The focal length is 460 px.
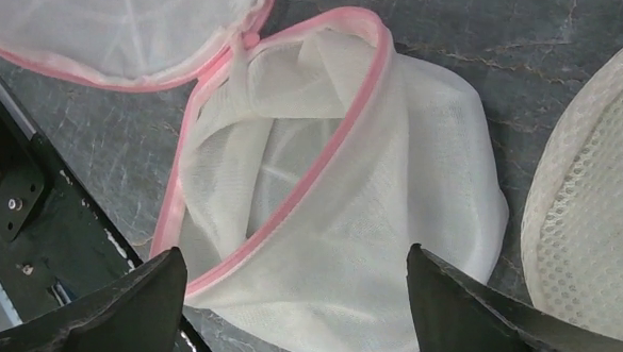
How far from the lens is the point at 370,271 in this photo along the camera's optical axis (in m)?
0.214

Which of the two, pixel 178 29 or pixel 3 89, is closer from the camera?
pixel 178 29

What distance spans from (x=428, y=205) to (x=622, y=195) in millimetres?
72

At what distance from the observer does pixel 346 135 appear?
188 mm

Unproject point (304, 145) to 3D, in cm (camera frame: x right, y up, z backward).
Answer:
(-0.4, 1.6, -25.1)

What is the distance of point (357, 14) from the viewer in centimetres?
22.1

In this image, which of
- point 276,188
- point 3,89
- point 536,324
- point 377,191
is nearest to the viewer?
point 536,324

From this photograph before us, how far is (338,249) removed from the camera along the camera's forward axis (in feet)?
0.693

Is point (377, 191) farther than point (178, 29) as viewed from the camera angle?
No

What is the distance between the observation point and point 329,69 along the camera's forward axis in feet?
0.727

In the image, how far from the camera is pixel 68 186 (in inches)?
13.77

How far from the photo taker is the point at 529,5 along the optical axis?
0.224 metres

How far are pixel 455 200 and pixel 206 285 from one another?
120mm

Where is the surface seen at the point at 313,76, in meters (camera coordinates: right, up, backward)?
(0.001, 0.050, -0.234)

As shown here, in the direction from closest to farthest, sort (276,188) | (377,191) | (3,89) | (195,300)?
(377,191) < (195,300) < (276,188) < (3,89)

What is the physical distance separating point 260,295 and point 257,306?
0.50 inches

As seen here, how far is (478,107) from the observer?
0.206 m

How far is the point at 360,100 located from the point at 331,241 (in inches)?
2.54

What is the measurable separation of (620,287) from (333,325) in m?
0.120

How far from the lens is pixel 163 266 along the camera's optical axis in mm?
124

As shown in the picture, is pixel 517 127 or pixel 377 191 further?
pixel 517 127

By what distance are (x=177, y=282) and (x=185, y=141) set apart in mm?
149

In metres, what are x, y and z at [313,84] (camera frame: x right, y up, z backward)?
(0.001, 0.045, -0.232)
